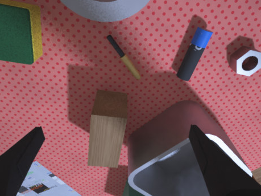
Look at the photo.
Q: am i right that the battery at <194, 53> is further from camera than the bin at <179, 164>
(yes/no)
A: No.
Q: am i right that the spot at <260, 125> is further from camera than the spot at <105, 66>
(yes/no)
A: Yes.
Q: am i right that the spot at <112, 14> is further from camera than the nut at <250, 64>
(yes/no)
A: No.
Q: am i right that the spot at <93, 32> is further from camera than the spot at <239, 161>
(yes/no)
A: No.
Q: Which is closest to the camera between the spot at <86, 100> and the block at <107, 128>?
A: The block at <107, 128>.
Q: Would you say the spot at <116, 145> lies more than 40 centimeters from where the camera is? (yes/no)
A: No.
